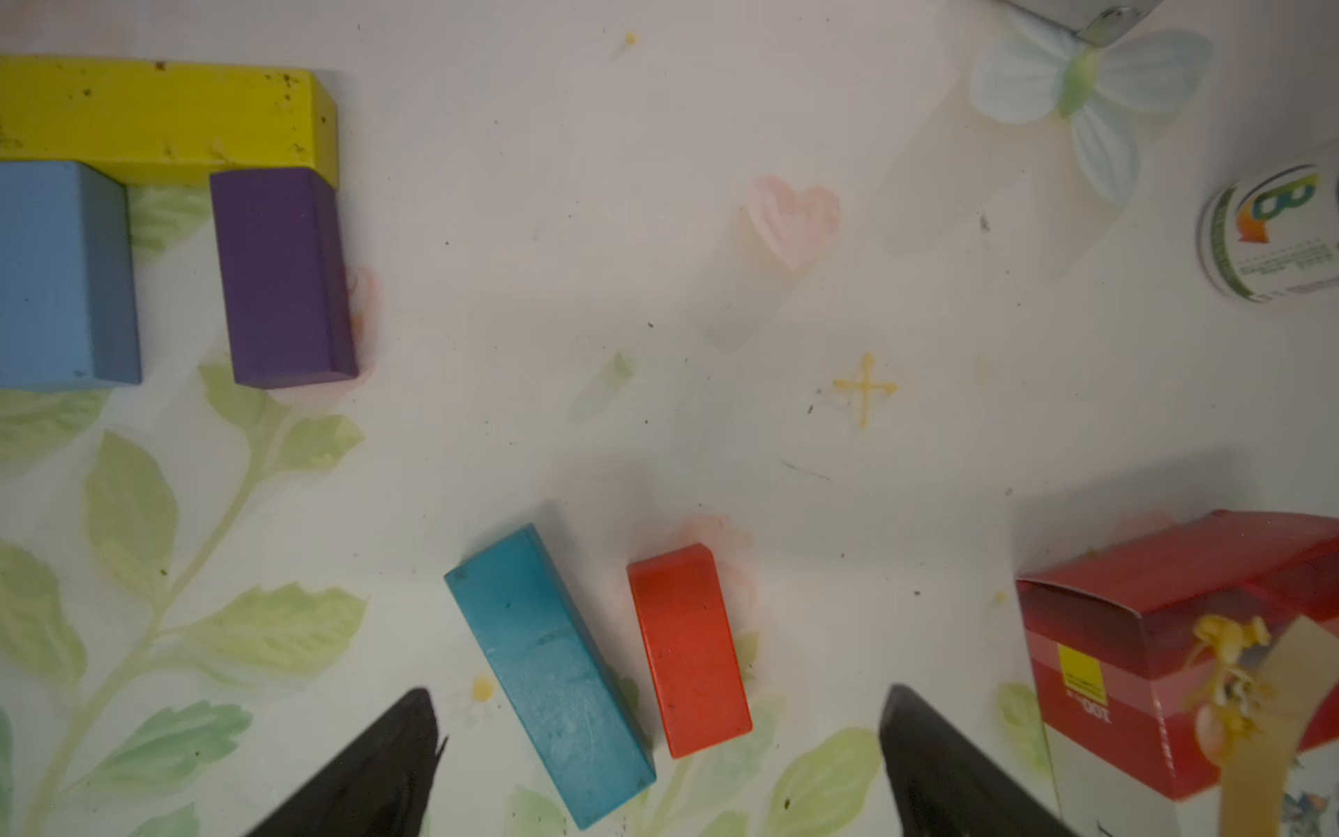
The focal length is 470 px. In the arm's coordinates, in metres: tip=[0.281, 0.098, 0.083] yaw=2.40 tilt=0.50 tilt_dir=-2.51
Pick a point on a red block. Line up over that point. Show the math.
Red block: pixel (676, 585)
Where the gripper would land: (640, 602)
Offset right in the image ≈ 0.012 m
Offset up in the image ≈ 0.004 m
Image right, in the arm's axes = (cos(yaw), sin(yaw)) = (cos(2.40), sin(2.40)) = (-0.737, 0.675)
Image up, in the arm's axes = (-sin(yaw), cos(yaw)) = (-0.675, -0.737)
Move = offset right · image right + offset up · image up = 0.012 · (-0.737, 0.675) + 0.004 · (-0.675, -0.737) = (-0.012, 0.005) m
New position = tip + move = (0.281, 0.098) + (-0.012, 0.005) = (0.269, 0.103) m
Length of the move = √((-0.012)² + 0.005²) = 0.013 m
Lined up before the move (within 0.02 m)? 0.013 < 0.02, so yes
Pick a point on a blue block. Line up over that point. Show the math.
Blue block: pixel (509, 591)
Where the gripper would land: (640, 602)
Offset right in the image ≈ -0.042 m
Offset up in the image ≈ 0.005 m
Image right, in the arm's axes = (cos(yaw), sin(yaw)) = (cos(2.40), sin(2.40)) = (-0.737, 0.675)
Image up, in the arm's axes = (-sin(yaw), cos(yaw)) = (-0.675, -0.737)
Move = offset right · image right + offset up · image up = -0.042 · (-0.737, 0.675) + 0.005 · (-0.675, -0.737) = (0.028, -0.032) m
New position = tip + move = (0.281, 0.098) + (0.028, -0.032) = (0.309, 0.066) m
Length of the move = √(0.028² + (-0.032)²) = 0.043 m
Lined up before the move (within 0.02 m)? 0.043 ≥ 0.02, so no
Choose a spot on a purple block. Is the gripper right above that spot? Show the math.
Purple block: pixel (276, 222)
Where the gripper would land: (640, 602)
Offset right in the image ≈ -0.113 m
Offset up in the image ≈ 0.111 m
Image right, in the arm's axes = (cos(yaw), sin(yaw)) = (cos(2.40), sin(2.40)) = (-0.737, 0.675)
Image up, in the arm's axes = (-sin(yaw), cos(yaw)) = (-0.675, -0.737)
Move = offset right · image right + offset up · image up = -0.113 · (-0.737, 0.675) + 0.111 · (-0.675, -0.737) = (0.008, -0.158) m
New position = tip + move = (0.281, 0.098) + (0.008, -0.158) = (0.289, -0.060) m
Length of the move = √(0.008² + (-0.158)²) = 0.158 m
Lined up (within 0.02 m)? 0.158 ≥ 0.02, so no
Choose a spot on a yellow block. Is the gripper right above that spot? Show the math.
Yellow block: pixel (164, 123)
Where the gripper would land: (640, 602)
Offset right in the image ≈ -0.144 m
Offset up in the image ≈ 0.137 m
Image right, in the arm's axes = (cos(yaw), sin(yaw)) = (cos(2.40), sin(2.40)) = (-0.737, 0.675)
Image up, in the arm's axes = (-sin(yaw), cos(yaw)) = (-0.675, -0.737)
Move = offset right · image right + offset up · image up = -0.144 · (-0.737, 0.675) + 0.137 · (-0.675, -0.737) = (0.014, -0.198) m
New position = tip + move = (0.281, 0.098) + (0.014, -0.198) = (0.295, -0.100) m
Length of the move = √(0.014² + (-0.198)²) = 0.198 m
Lined up (within 0.02 m)? 0.198 ≥ 0.02, so no
